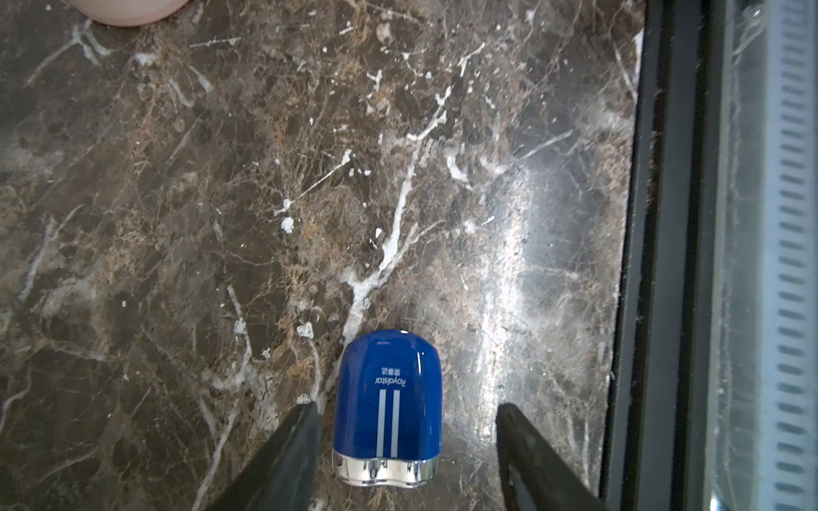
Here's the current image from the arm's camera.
How far away is the electric shaver from the hand's fingertips?
A: 0.051 m
B: 0.031 m
A
